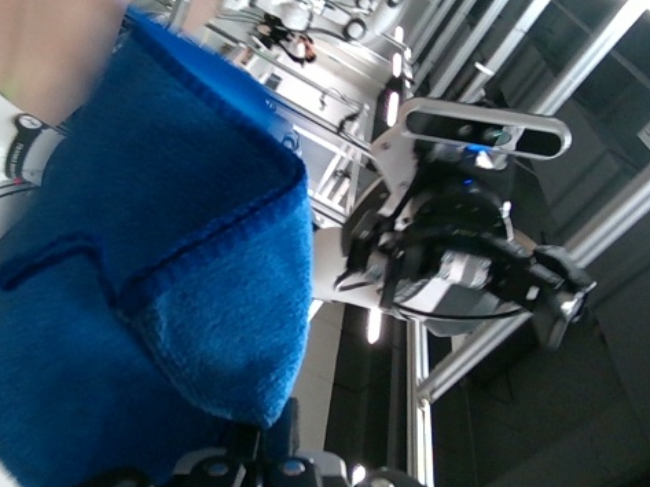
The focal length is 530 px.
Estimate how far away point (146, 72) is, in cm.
13.5
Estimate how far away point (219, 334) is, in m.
0.125
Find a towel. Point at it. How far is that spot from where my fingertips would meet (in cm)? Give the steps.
Where the fingertips would meet: pixel (267, 448), depth ≈ 16.4 cm
Towel: pixel (139, 323), depth ≈ 12.0 cm
Ahead = object depth − fingertip depth = 12.0 − 16.4 = -4.4 cm
Right of the fingertips ≈ -2.6 cm
Down from the fingertips ≈ -4.5 cm
Total distance = √(ahead² + right² + down²) = √((-4.4)² + (-2.6)² + (-4.5)²) = 6.8 cm
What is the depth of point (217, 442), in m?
0.139
